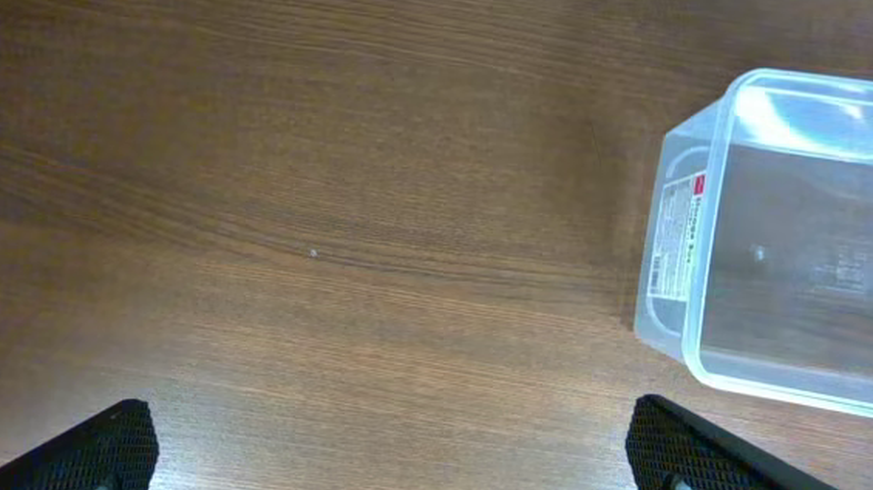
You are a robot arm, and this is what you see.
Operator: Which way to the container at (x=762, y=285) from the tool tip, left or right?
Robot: right
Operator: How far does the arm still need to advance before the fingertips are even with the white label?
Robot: about 217 mm
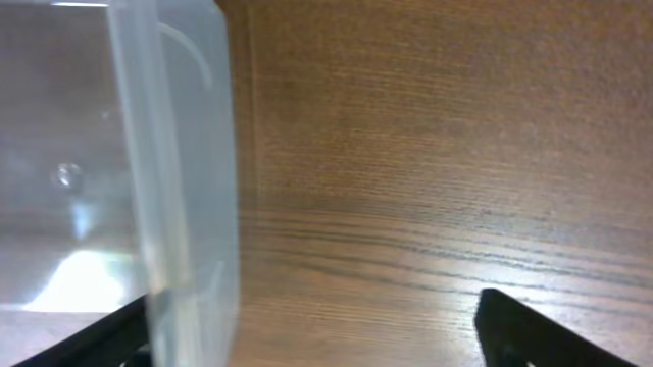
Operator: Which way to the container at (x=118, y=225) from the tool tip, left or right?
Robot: left
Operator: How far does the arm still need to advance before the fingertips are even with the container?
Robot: about 81 mm
